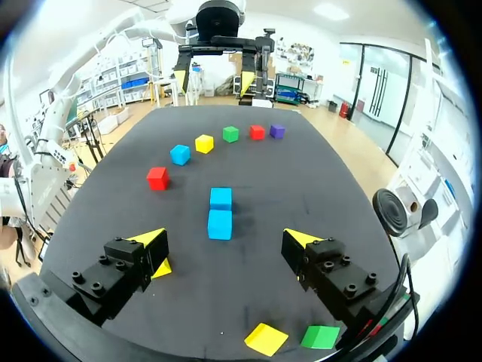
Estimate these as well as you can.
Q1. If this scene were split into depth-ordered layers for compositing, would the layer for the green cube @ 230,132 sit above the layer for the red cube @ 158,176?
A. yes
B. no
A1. B.

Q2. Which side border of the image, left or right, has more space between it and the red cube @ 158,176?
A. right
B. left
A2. A.

